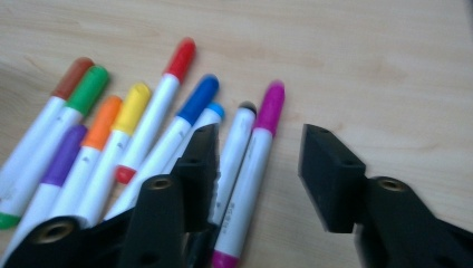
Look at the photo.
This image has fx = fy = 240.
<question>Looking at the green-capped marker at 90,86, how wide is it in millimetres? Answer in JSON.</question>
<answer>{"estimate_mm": 17}</answer>
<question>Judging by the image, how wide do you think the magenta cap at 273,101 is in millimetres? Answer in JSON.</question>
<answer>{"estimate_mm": 16}</answer>
